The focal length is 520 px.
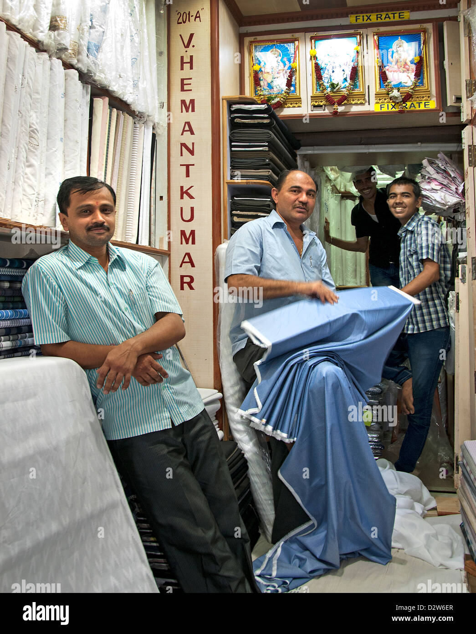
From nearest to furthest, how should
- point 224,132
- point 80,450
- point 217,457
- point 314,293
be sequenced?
point 80,450, point 217,457, point 314,293, point 224,132

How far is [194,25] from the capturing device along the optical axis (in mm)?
2850

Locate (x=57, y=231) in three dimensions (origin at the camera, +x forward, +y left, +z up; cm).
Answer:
(180, 63, 30)

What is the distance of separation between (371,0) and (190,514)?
3179 mm

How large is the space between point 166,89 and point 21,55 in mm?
1320

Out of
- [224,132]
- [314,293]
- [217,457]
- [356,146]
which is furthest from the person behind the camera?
[356,146]

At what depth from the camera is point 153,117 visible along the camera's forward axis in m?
2.60

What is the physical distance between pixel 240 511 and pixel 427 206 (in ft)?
7.22

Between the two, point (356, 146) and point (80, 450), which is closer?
point (80, 450)

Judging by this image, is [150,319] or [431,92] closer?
[150,319]

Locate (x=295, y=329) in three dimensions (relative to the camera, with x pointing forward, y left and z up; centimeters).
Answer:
(214, -24, -5)

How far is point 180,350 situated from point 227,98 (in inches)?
56.6

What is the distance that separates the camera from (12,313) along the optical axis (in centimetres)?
158

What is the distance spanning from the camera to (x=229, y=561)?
158cm

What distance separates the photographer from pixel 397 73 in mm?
3227

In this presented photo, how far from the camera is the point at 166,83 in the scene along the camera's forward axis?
285cm

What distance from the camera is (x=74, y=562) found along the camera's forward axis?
129 centimetres

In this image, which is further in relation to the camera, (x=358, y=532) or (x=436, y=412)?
(x=436, y=412)

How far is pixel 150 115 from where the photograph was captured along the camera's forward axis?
2.56 m

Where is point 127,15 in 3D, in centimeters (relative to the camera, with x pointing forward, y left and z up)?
(232, 50, 135)

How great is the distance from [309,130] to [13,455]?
10.3 feet

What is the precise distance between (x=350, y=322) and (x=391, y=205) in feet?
3.98

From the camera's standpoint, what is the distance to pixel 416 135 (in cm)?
361
